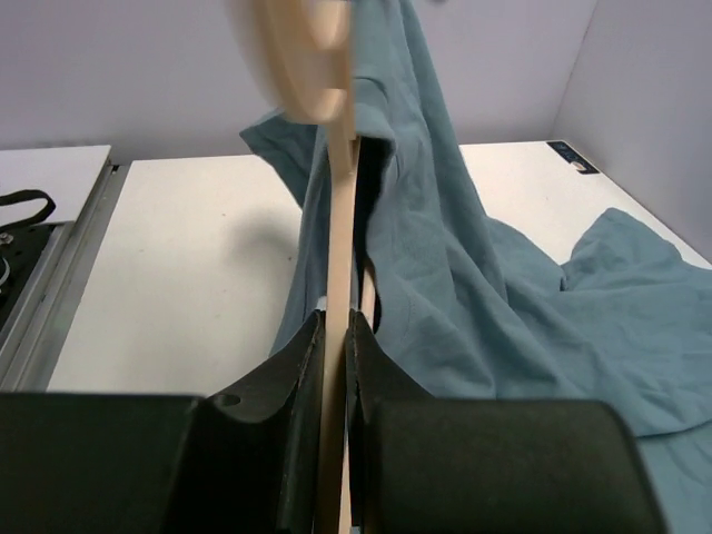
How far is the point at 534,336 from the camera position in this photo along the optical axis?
39.0cm

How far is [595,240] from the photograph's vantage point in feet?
1.693

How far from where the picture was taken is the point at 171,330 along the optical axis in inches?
15.75

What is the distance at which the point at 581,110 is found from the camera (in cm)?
70.4

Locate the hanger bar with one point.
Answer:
(337, 200)

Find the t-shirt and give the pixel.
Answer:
(467, 256)

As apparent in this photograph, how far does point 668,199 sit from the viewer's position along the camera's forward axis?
0.563 metres

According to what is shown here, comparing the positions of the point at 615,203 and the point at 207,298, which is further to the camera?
the point at 615,203

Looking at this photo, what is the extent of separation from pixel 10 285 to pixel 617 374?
56.4 cm

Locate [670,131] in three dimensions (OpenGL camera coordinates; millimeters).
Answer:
(403, 182, -553)

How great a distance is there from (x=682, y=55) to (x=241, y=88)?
0.575 meters

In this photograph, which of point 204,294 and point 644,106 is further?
point 644,106

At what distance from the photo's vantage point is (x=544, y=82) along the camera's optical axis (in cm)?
71.6

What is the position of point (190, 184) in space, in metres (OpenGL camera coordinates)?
(-0.225, 0.122, -0.589)

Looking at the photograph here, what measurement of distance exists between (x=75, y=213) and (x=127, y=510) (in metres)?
0.588

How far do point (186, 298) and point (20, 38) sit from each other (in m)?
0.423

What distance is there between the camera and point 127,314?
1.353 feet

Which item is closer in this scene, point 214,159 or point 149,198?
point 149,198

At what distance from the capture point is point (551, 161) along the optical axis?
68.6cm
